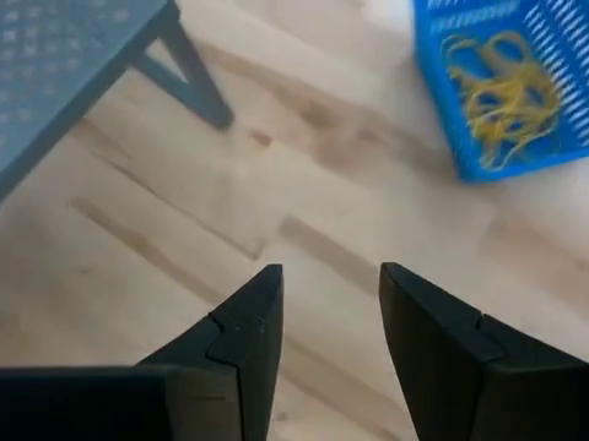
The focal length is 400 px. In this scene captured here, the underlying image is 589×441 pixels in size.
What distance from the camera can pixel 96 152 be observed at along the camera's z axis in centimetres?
32.9

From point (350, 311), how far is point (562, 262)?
15.0 cm

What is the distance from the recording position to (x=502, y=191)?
28.5 cm

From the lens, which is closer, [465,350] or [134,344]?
[465,350]

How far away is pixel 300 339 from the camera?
0.908ft

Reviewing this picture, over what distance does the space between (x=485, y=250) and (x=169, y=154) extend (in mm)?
249

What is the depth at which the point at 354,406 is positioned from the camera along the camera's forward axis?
263mm

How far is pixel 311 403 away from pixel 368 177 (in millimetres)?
165

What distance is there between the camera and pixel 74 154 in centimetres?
33.1

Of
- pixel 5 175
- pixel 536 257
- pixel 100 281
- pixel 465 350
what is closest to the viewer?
pixel 465 350

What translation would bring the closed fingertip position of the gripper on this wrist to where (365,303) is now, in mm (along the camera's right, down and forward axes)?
(36, 40, 169)

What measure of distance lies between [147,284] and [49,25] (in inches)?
6.98

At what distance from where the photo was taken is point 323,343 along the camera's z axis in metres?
0.275

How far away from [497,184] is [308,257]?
0.485 feet

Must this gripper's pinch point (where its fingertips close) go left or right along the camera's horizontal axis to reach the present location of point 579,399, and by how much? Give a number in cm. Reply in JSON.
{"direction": "right", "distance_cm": 1.8}

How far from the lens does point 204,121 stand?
1.066 feet

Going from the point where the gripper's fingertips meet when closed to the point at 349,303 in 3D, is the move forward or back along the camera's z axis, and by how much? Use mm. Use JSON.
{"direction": "forward", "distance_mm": 170}

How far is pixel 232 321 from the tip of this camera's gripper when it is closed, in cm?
4.4

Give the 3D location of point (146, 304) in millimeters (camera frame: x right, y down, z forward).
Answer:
(-108, 61, 295)

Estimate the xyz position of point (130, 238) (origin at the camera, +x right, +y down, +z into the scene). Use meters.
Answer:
(-0.125, 0.014, 0.308)

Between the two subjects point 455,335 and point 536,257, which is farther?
point 536,257

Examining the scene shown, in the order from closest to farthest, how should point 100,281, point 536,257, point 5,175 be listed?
point 5,175 → point 536,257 → point 100,281

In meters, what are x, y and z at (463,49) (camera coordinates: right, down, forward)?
(0.133, -0.135, 0.310)

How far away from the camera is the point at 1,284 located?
0.311m

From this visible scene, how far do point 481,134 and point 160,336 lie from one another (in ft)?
0.904

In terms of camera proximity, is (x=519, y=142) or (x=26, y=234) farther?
(x=26, y=234)

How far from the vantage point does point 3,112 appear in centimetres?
18.5
